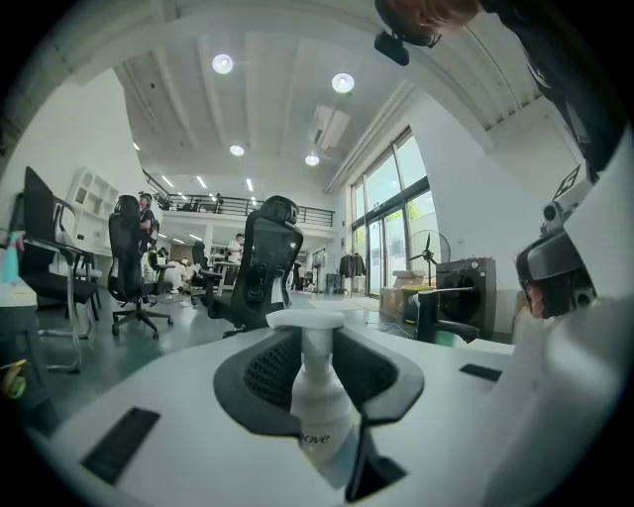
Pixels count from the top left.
Of the surface at 219,228 and the surface at 286,305, the one farther from the camera is the surface at 219,228.
Straight-line distance, the surface at 235,135 to the surface at 206,185: 2.82 m.
The surface at 357,185 has a depth from the camera of 5.88 m.
